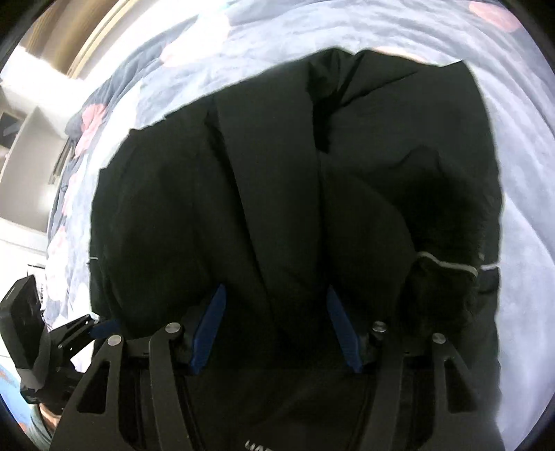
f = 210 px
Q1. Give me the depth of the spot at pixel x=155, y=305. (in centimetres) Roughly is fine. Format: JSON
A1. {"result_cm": 13}

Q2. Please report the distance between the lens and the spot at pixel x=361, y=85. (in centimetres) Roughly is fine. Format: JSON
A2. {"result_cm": 15}

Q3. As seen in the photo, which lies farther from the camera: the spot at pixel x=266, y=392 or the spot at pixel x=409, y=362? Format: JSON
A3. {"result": "spot at pixel x=266, y=392"}

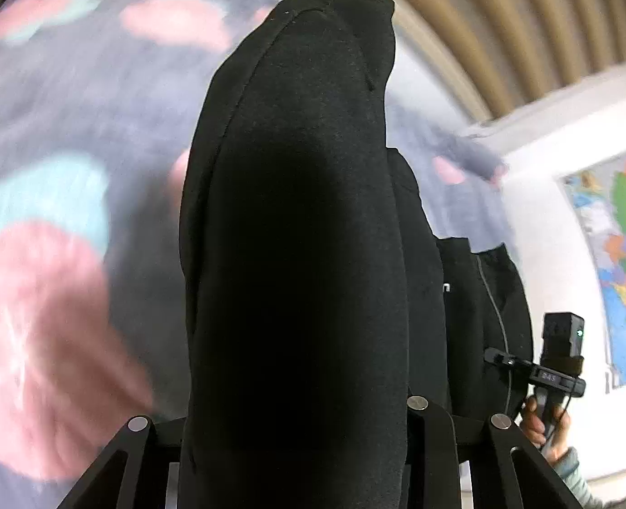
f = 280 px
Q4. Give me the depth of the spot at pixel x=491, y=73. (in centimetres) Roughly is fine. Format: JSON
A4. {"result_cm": 69}

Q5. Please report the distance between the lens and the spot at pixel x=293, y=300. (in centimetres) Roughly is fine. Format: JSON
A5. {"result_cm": 6}

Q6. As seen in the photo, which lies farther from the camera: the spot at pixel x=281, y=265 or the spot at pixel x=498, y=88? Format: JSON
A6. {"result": "spot at pixel x=498, y=88"}

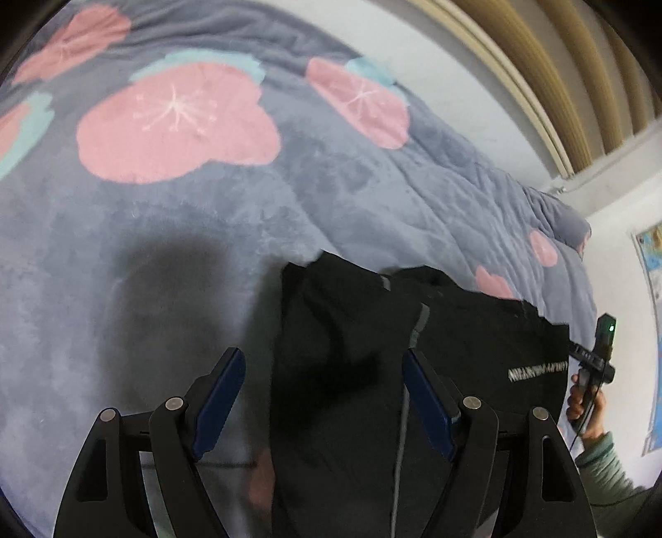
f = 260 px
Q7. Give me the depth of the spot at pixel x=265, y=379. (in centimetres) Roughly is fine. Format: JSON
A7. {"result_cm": 16}

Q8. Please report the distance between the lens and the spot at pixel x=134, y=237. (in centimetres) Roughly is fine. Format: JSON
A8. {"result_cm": 14}

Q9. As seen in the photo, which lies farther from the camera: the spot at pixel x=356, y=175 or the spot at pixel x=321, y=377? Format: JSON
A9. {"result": "spot at pixel x=356, y=175"}

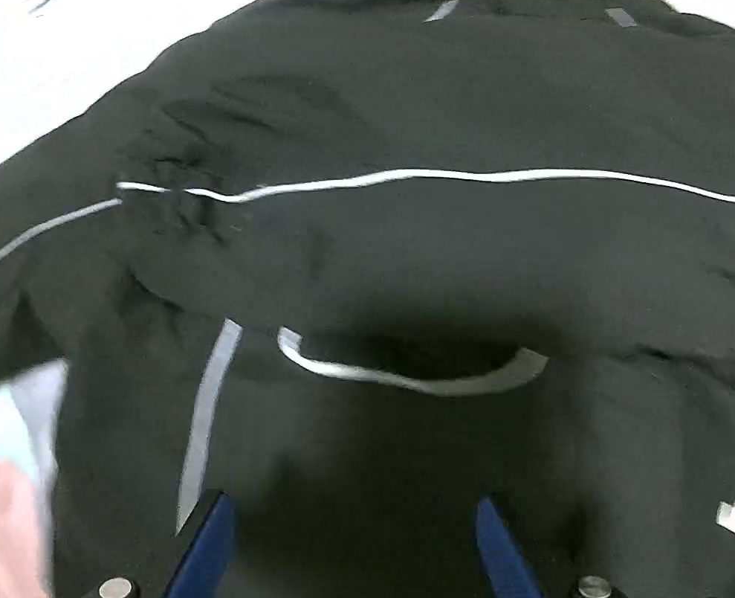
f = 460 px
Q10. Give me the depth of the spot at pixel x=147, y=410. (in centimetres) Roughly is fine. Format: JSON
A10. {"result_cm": 20}

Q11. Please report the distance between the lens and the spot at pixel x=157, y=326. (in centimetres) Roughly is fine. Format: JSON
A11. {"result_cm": 21}

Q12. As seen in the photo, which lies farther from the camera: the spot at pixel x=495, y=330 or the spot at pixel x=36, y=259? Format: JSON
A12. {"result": "spot at pixel x=36, y=259"}

